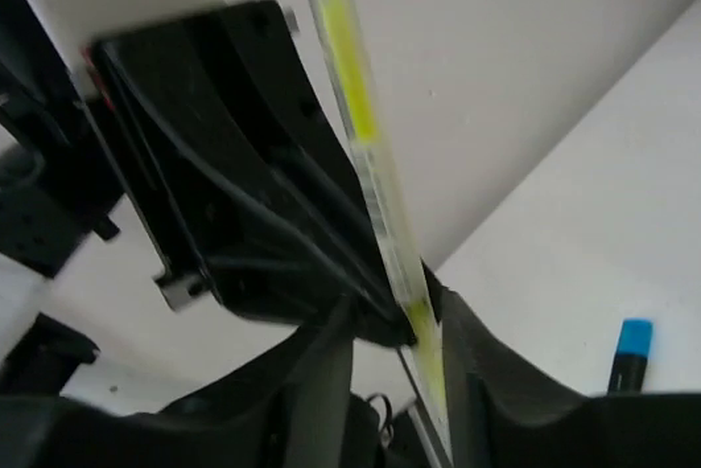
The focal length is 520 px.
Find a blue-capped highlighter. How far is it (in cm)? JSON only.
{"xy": [631, 354], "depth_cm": 41.6}
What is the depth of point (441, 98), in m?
0.700
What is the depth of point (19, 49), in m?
0.208
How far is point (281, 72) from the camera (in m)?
0.176
